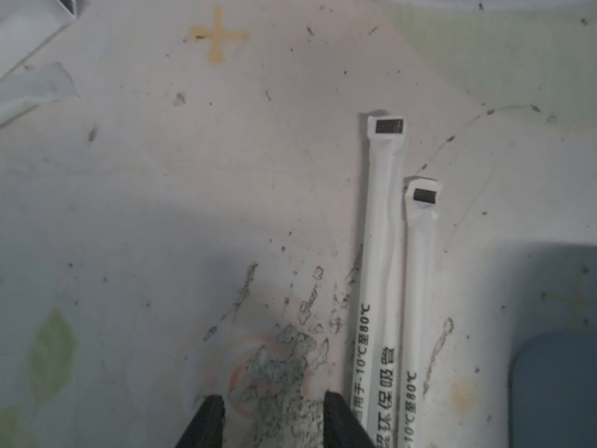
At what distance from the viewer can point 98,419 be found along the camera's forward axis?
0.094m

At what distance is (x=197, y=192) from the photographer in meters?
0.109

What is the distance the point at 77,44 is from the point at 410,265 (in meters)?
0.157

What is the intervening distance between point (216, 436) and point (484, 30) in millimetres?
184

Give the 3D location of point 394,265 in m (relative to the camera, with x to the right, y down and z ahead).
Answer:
(0.038, 0.016, 0.118)

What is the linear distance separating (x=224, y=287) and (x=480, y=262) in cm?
10.6

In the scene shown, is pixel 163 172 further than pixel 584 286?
No

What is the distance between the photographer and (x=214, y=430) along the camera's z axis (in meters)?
0.075

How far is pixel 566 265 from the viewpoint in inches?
5.22

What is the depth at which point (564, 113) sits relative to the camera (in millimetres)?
141

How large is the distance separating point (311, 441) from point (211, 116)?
125 millimetres

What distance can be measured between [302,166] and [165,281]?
6.8 cm

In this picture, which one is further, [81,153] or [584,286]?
[584,286]

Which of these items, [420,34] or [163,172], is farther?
[420,34]

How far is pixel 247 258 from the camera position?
10.9 centimetres

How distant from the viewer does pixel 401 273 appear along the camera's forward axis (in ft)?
0.388

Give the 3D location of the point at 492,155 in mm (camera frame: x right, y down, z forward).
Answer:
(83, -27, 132)

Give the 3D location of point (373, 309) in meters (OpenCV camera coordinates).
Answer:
(0.029, 0.032, 0.113)

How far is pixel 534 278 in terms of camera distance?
0.129m

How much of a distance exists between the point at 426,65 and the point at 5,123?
0.564ft

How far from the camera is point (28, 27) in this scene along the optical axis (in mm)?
105
